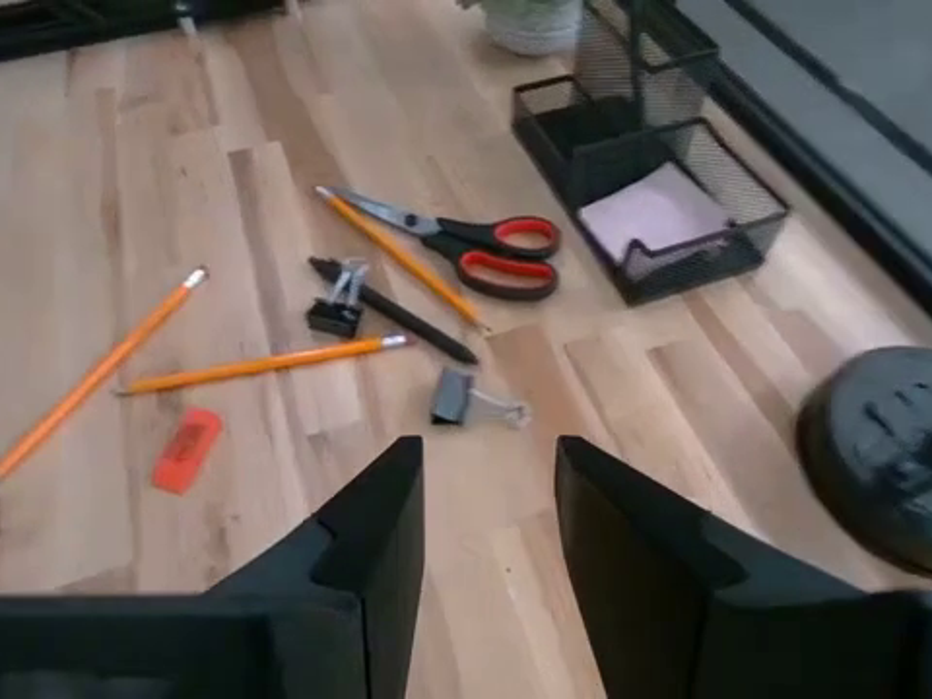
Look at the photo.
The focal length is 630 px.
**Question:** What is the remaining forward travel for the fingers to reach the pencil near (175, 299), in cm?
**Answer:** approx. 31.0 cm

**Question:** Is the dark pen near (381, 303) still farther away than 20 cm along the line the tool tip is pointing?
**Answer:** yes

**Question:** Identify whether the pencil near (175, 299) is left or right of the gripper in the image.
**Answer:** left

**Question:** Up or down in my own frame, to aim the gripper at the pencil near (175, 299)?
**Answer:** down

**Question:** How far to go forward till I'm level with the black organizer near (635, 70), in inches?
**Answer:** approx. 14.3 in

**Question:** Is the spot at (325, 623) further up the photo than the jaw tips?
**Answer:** no

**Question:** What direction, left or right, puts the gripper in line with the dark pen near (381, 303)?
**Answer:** left

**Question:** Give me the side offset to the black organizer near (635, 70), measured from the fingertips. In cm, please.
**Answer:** right: 12.0 cm

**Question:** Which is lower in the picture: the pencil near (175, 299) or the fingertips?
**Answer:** the fingertips

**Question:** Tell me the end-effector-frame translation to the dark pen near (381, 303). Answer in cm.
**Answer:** left: 4.9 cm, then down: 6.0 cm, then forward: 29.9 cm

